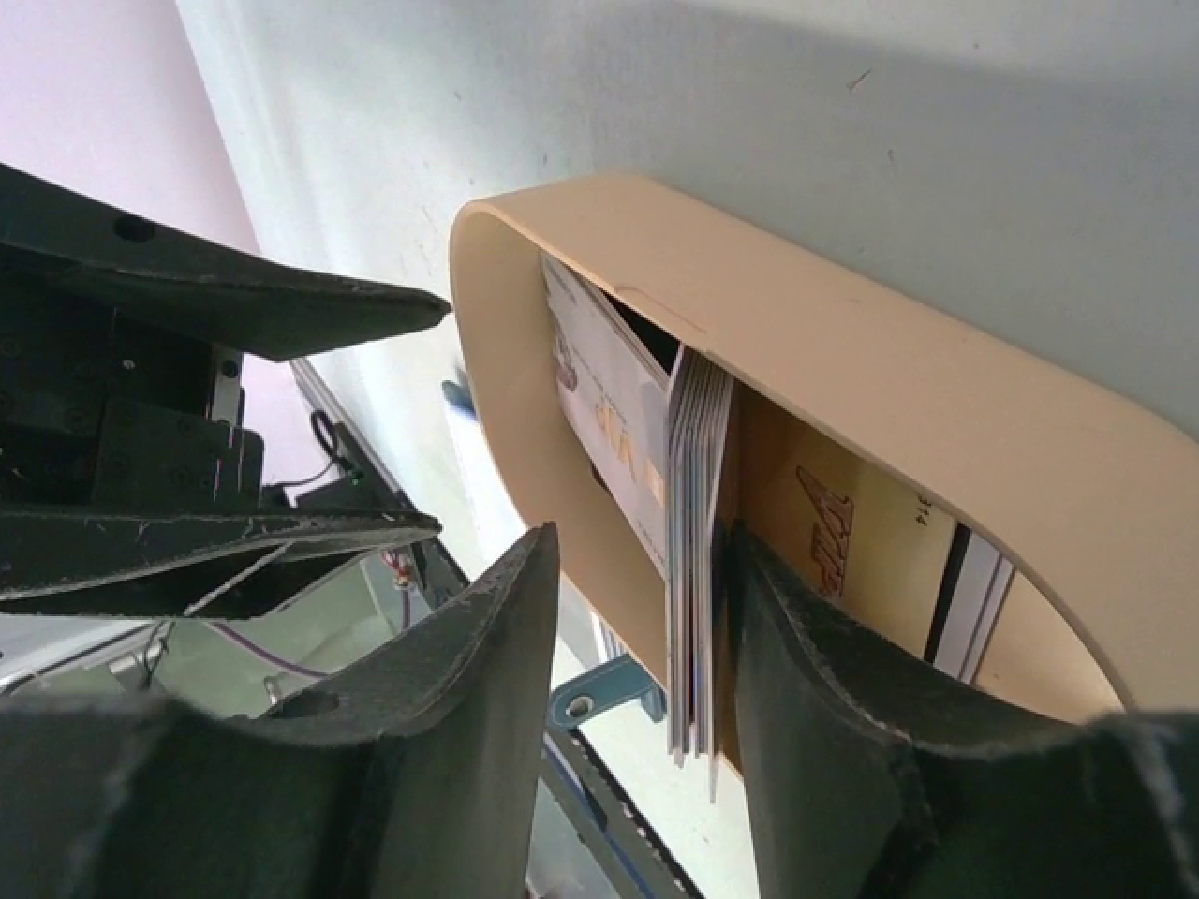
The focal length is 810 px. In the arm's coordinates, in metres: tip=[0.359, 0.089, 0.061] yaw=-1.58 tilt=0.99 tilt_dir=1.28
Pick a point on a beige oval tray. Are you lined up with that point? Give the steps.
Beige oval tray: pixel (1136, 534)
Spot straight below the gripper: (822, 454)
Error right in the picture ≈ 0.066 m
Error up in the picture ≈ 0.041 m, ignoring height (the point only appears below the landing spot because of the viewpoint)
Picture right, in the arm's axes = (cos(yaw), sin(yaw)) = (cos(-1.58), sin(-1.58)) = (-0.009, -1.000)
Picture up, in the arm's axes = (-sin(yaw), cos(yaw)) = (1.000, -0.009)
Move = error right × picture right + error up × picture up = 0.066 × (-0.009, -1.000) + 0.041 × (1.000, -0.009) = (0.040, -0.066) m
Target = tip + move = (0.359, 0.089) + (0.040, -0.066) = (0.399, 0.023) m
Distance to move = √(0.040² + (-0.066)²) = 0.077 m
Lined up (within 0.02 m)? 0.077 ≥ 0.02, so no
